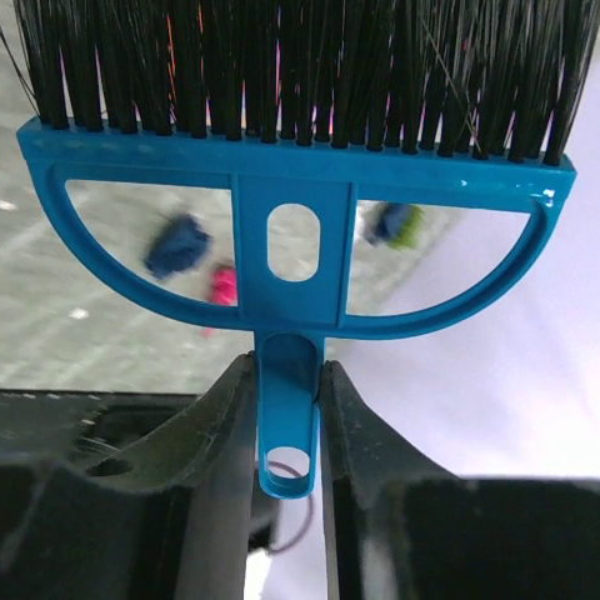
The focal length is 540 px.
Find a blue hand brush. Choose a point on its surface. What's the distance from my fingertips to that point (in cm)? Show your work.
Where the fingertips would meet: at (292, 366), depth ≈ 14.9 cm
Blue hand brush: at (310, 103), depth ≈ 9.8 cm
Forward = object depth − fingertip depth = 9.8 − 14.9 = -5.1 cm
Right of the fingertips ≈ 0.5 cm
Down from the fingertips ≈ -5.4 cm
Straight-line distance = √(forward² + right² + down²) = √((-5.1)² + 0.5² + (-5.4)²) = 7.4 cm
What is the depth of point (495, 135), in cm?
10.1
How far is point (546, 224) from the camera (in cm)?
10.8
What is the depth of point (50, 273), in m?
0.335
